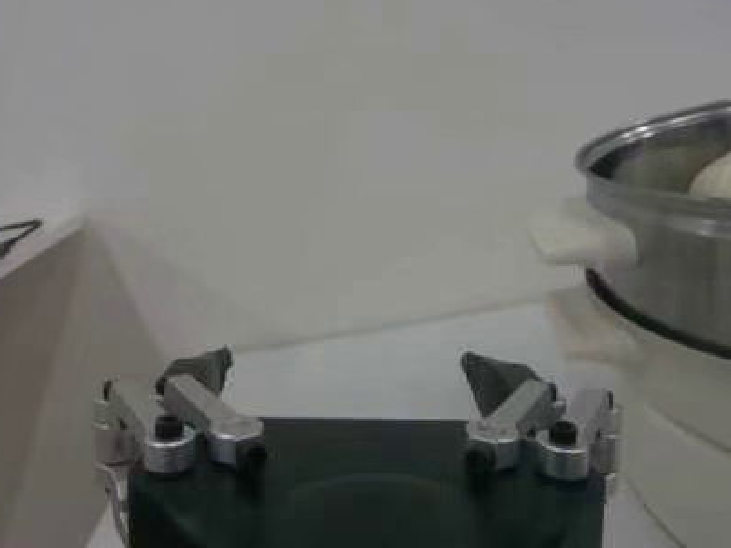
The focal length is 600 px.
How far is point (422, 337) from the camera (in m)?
0.645
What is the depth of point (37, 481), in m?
0.781
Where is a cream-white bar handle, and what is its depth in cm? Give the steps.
Location: (575, 237)
Edge pixels: (527, 228), (633, 237)
Apparent size = √((633 − 527)² + (237 − 228)²) = 106 px
Physical size ≈ 5.8 cm
Distance = focal length × physical size ÷ apparent size = 600 × 5.8 ÷ 106 = 32.8 cm
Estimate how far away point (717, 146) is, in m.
0.429
